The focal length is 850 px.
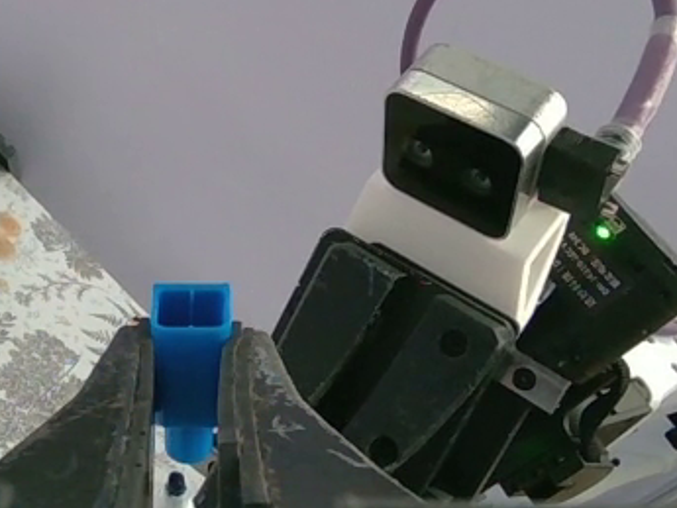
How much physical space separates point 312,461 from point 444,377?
141mm

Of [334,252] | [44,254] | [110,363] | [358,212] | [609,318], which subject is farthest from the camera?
[44,254]

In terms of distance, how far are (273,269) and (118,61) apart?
270 mm

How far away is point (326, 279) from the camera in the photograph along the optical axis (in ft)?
0.775

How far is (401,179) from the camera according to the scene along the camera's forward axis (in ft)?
0.810

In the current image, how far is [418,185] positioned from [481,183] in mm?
20

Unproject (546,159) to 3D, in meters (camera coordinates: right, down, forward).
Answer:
(0.053, -0.025, 0.229)

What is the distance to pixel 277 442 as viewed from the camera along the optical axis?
3.55 inches

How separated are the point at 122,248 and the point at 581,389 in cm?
64.3

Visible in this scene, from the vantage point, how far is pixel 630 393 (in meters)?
0.400

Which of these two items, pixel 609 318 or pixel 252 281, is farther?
pixel 252 281

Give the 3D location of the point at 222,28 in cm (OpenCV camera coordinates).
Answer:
(-11.6, -22.3, 82.6)

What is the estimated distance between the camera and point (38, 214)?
0.824 metres

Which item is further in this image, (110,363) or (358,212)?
(358,212)

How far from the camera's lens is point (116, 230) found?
2.940 feet

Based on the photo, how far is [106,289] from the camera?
0.825 m

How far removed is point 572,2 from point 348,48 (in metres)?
0.201

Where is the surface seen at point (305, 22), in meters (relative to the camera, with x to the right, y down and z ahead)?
(-0.034, -0.224, 0.816)

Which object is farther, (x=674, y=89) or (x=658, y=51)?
(x=674, y=89)

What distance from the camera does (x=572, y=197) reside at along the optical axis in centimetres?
23.3

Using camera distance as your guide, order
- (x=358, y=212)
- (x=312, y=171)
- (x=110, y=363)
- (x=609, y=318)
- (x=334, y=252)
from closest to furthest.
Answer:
1. (x=110, y=363)
2. (x=334, y=252)
3. (x=358, y=212)
4. (x=609, y=318)
5. (x=312, y=171)

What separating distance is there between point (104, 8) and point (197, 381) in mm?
785

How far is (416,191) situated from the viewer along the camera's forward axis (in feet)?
0.810
